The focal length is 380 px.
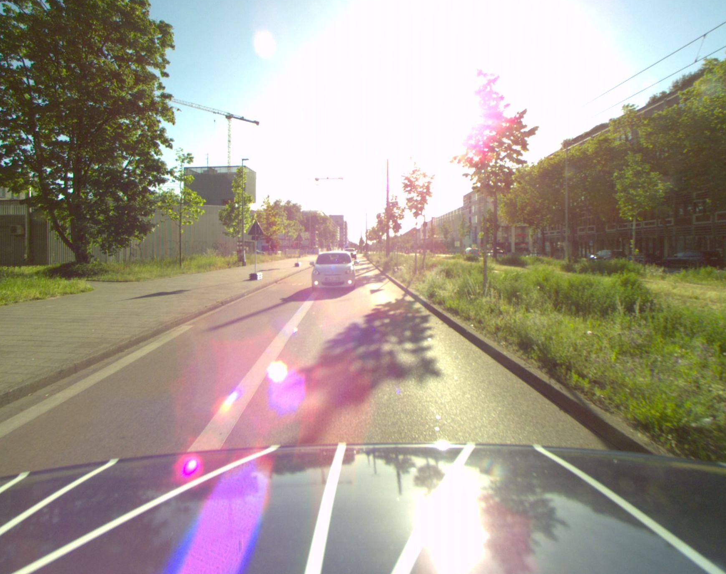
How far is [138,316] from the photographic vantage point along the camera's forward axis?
8904 millimetres

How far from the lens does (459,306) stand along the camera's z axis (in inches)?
364

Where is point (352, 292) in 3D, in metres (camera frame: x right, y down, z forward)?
(-0.44, 0.18, 14.19)

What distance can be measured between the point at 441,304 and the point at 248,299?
22.3 ft

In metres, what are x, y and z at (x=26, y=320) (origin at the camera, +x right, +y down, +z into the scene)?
(-7.39, 0.73, 8.03)

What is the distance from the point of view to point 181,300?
459 inches

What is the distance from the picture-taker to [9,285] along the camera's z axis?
11822 mm

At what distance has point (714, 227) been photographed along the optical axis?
4196 centimetres

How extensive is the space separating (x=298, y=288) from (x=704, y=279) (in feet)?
53.1

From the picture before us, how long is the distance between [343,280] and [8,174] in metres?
16.7

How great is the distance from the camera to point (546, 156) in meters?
60.1

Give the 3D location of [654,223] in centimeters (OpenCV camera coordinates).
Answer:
(3799, -849, 5158)

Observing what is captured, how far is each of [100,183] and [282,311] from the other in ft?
47.6

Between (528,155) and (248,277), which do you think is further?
(248,277)

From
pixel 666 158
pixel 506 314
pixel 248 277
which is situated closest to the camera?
pixel 506 314

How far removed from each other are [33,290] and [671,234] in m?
52.3

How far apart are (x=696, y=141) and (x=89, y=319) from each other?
4193 cm

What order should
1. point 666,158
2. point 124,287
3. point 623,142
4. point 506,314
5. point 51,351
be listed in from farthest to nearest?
point 623,142 → point 666,158 → point 124,287 → point 506,314 → point 51,351

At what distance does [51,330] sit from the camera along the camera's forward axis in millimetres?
7205

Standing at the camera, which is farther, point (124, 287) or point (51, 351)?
point (124, 287)

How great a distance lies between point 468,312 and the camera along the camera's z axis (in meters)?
8.70

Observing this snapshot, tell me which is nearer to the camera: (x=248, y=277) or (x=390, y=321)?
(x=390, y=321)

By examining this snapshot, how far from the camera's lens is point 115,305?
10443mm
